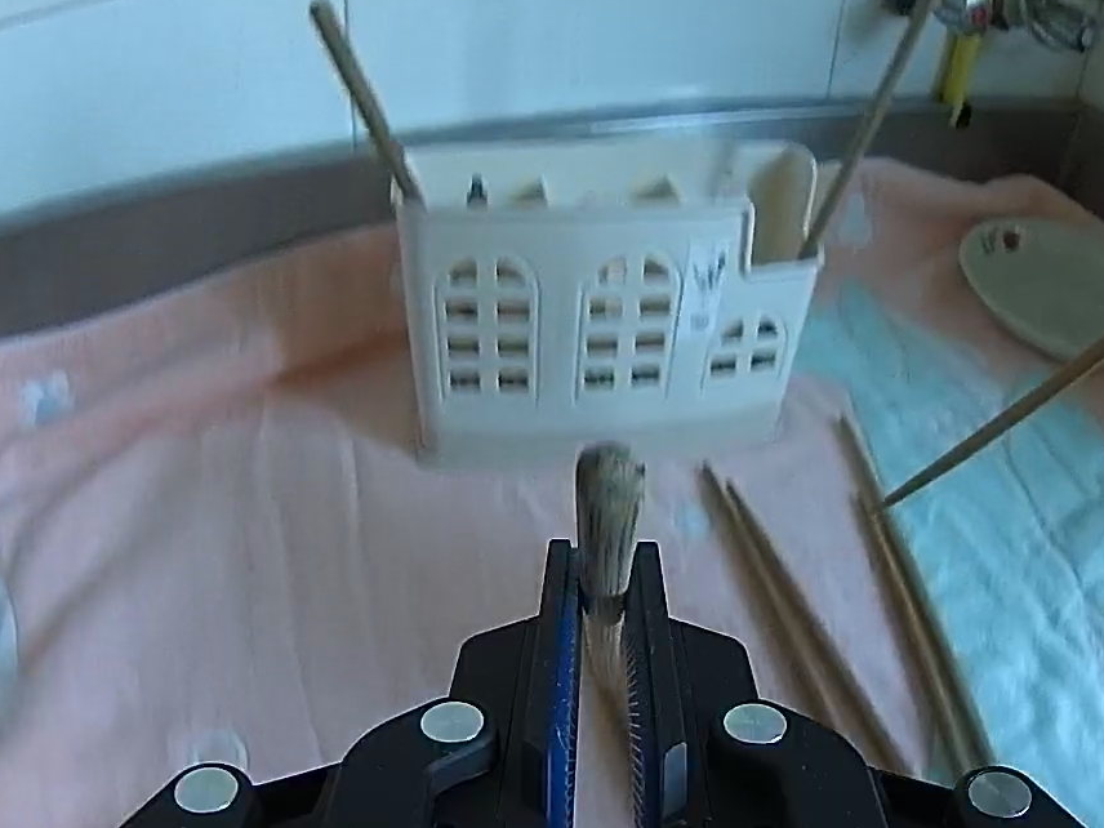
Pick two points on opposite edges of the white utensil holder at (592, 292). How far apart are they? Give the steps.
True span ≈ 18.6 cm
Opposite edges: (407, 309), (812, 293)
Span in pixels = √((812 - 407)² + (309 - 293)²) = 405 px
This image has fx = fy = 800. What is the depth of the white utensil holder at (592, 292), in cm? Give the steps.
Depth = focal length × true span / span in pixels = 800 × 18.6 / 405 = 36.7 cm
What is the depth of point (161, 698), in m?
0.266
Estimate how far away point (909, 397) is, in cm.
45.6
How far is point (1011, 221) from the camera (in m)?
0.588
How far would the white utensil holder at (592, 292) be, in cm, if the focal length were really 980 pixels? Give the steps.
Depth = focal length × true span / span in pixels = 980 × 18.6 / 405 = 45.0 cm
